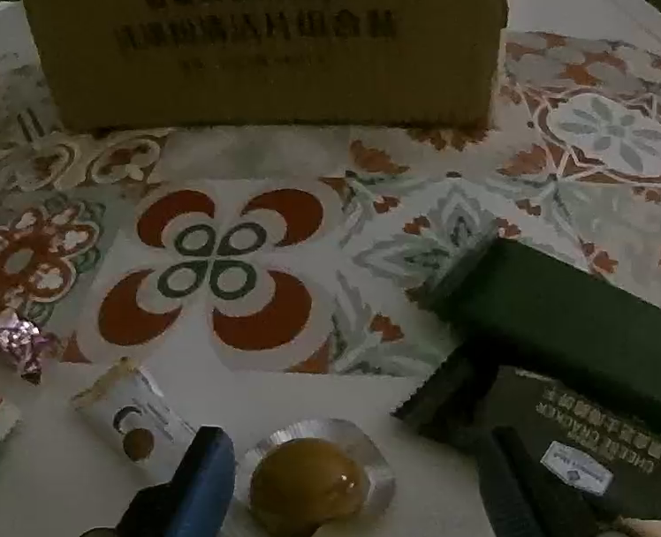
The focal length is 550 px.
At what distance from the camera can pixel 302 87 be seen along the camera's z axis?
24.1 cm

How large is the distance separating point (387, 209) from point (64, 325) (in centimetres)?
12.8

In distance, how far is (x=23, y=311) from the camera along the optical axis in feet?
0.601

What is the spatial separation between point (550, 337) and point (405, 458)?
0.174 ft

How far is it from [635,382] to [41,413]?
0.579 feet

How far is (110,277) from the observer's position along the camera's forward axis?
0.192m

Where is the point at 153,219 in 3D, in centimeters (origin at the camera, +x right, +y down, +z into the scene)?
(-7.3, -2.0, 21.5)

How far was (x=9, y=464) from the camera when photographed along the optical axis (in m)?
0.137

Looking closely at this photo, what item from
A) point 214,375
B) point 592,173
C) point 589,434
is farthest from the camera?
point 592,173

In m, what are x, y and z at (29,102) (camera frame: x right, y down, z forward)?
(-0.210, -0.117, 0.327)

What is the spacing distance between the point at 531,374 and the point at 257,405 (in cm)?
7.7

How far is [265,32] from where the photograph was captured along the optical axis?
8.73 inches

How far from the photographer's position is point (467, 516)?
12.2 centimetres

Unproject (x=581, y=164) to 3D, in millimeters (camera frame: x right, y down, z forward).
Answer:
(113, -48, 225)

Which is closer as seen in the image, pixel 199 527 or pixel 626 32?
pixel 199 527

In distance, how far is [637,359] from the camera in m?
0.137

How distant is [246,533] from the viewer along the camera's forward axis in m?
0.118

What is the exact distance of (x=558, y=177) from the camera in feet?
0.717

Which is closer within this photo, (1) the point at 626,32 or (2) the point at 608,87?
(2) the point at 608,87

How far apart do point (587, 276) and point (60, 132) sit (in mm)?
281

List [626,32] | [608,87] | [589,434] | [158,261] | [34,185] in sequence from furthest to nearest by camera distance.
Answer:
[626,32]
[608,87]
[34,185]
[158,261]
[589,434]

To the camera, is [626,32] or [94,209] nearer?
[94,209]

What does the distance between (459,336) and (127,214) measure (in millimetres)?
145
